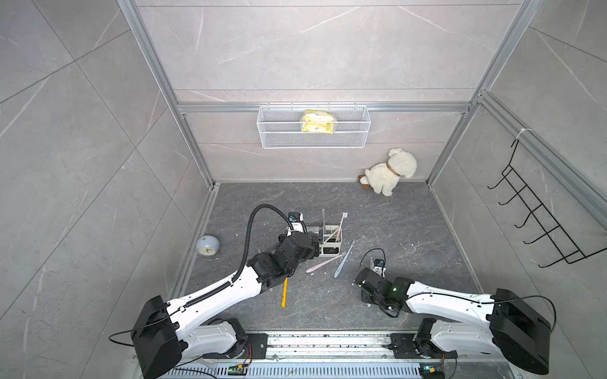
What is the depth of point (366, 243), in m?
1.002
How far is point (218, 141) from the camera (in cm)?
109.1
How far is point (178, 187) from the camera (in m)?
0.987
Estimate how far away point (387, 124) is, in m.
1.019
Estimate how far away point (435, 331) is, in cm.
63.4
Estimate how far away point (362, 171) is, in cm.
119.5
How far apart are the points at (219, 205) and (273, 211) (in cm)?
61.6
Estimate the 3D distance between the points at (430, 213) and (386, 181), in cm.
26.4
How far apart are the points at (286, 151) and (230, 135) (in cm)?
26.3
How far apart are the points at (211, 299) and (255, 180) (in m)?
0.875
